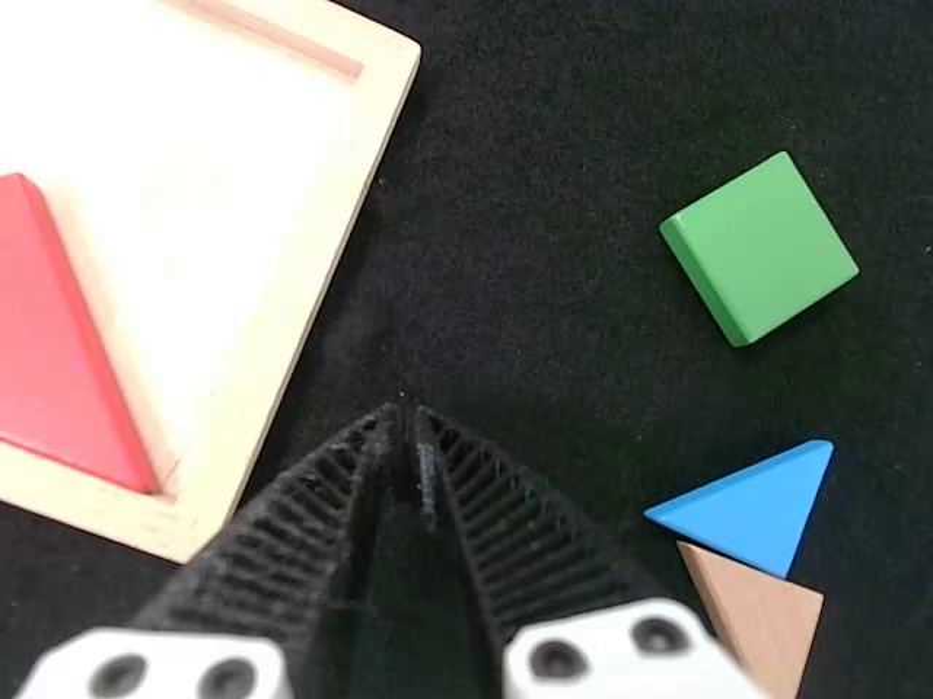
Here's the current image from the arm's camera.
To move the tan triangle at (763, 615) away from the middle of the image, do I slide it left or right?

Right

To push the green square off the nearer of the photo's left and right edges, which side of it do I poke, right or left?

Left

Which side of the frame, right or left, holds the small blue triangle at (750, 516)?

Right

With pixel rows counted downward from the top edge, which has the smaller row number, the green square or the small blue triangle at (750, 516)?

The green square

